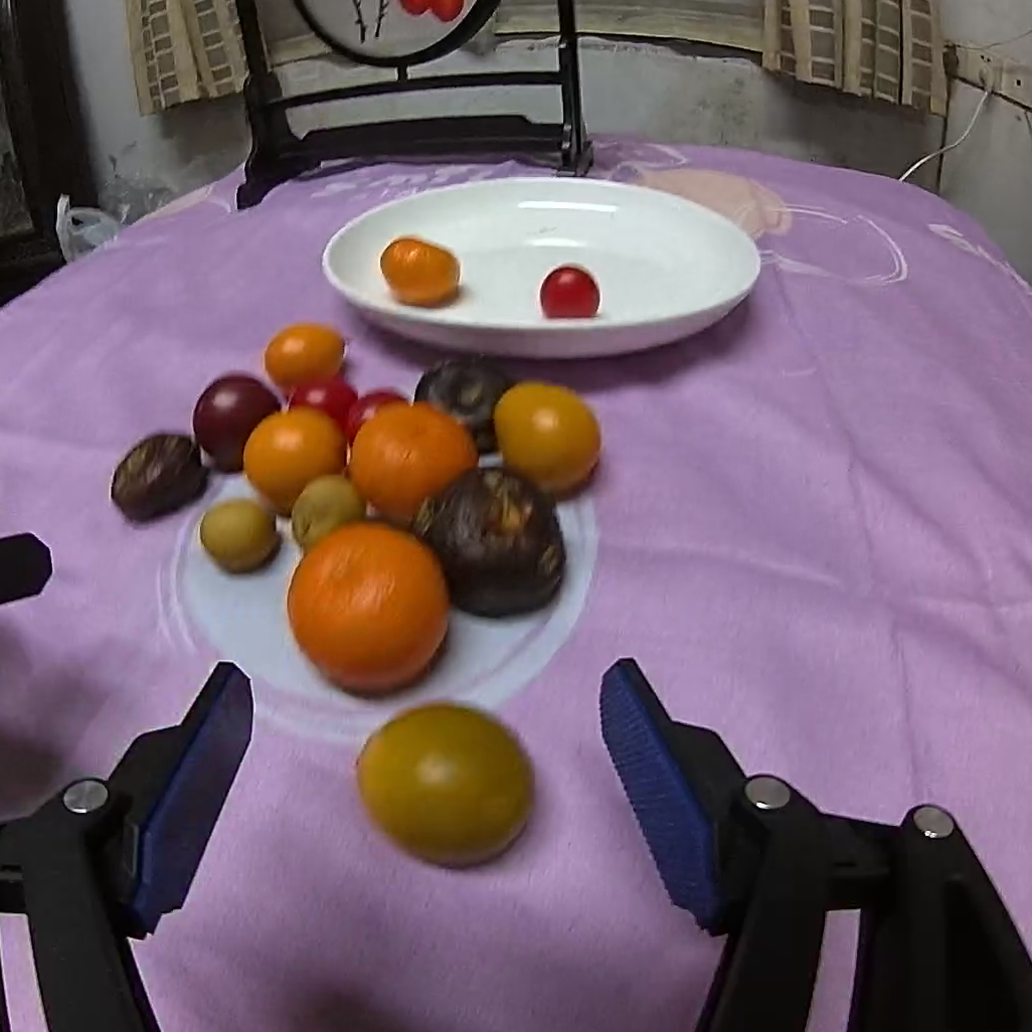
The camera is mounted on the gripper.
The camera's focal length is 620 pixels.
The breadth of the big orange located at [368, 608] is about 5 cm.
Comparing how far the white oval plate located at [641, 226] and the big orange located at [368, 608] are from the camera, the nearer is the big orange.
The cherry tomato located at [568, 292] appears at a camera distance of 28 cm.
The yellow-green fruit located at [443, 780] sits 12 cm from the camera.
